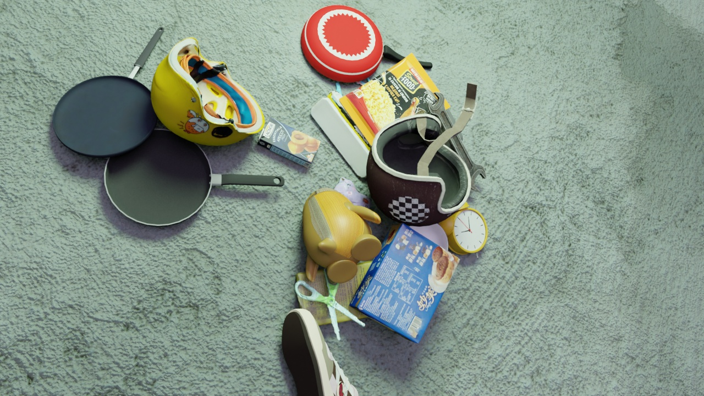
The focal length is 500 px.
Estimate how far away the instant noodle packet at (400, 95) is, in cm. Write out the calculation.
Opposite edges: (353, 125), (429, 76)
Actual span ≈ 21.4 cm
Apparent span = sqrt((429 - 353)^2 + (125 - 76)^2) = 90 px
Distance from the camera = focal length * actual span / apparent span = 500 * 21.4 / 90 = 118.9 cm
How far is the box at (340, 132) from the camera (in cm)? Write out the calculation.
Opposite edges: (312, 106), (365, 175)
Actual span ≈ 20.7 cm
Apparent span = sqrt((365 - 312)^2 + (175 - 106)^2) = 87 px
Distance from the camera = focal length * actual span / apparent span = 500 * 20.7 / 87 = 119.0 cm
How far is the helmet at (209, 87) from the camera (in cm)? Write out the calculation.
Opposite edges: (172, 47), (246, 137)
Actual span ≈ 24.1 cm
Apparent span = sqrt((246 - 172)^2 + (137 - 47)^2) = 117 px
Distance from the camera = focal length * actual span / apparent span = 500 * 24.1 / 117 = 103.0 cm
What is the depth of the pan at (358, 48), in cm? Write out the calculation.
Opposite edges: (316, 10), (370, 75)
Actual span ≈ 21.3 cm
Apparent span = sqrt((370 - 316)^2 + (75 - 10)^2) = 85 px
Distance from the camera = focal length * actual span / apparent span = 500 * 21.3 / 85 = 125.3 cm
